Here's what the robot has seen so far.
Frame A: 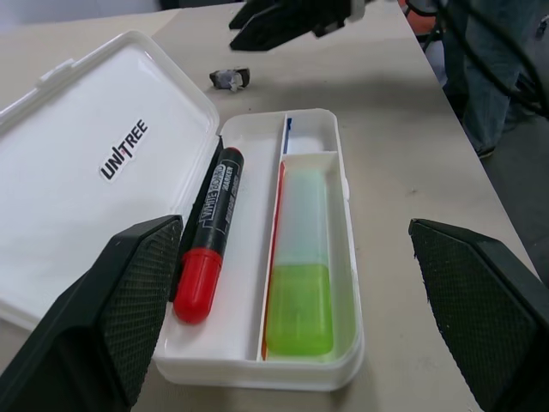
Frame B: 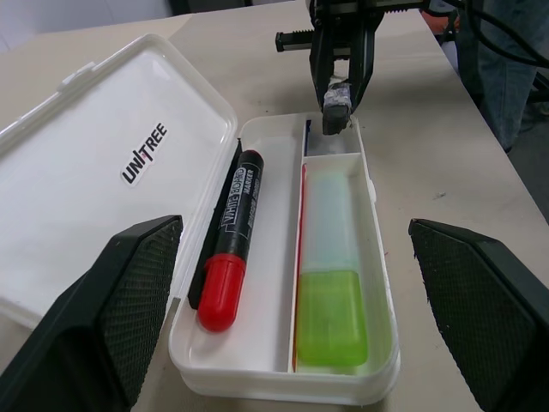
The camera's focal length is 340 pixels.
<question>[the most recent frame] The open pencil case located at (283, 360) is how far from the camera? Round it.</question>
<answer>Roughly 5 inches.</answer>
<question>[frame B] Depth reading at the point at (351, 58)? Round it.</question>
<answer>Roughly 8 inches.</answer>
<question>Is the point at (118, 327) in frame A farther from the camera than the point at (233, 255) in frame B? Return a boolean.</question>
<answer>False</answer>
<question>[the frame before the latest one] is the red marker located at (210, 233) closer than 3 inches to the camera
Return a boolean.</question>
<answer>False</answer>
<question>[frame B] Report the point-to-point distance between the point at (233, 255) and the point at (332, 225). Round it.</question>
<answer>Roughly 2 inches.</answer>
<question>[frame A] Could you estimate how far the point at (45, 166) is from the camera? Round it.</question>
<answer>Roughly 5 inches.</answer>
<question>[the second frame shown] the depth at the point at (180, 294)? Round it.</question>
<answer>Roughly 6 inches.</answer>
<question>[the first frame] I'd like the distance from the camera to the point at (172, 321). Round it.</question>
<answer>Roughly 6 inches.</answer>
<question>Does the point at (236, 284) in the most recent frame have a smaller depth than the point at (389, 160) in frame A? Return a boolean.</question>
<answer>True</answer>
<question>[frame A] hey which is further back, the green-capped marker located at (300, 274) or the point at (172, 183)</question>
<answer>The point at (172, 183).</answer>
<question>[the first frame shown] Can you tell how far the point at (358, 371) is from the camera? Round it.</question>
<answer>Roughly 5 inches.</answer>
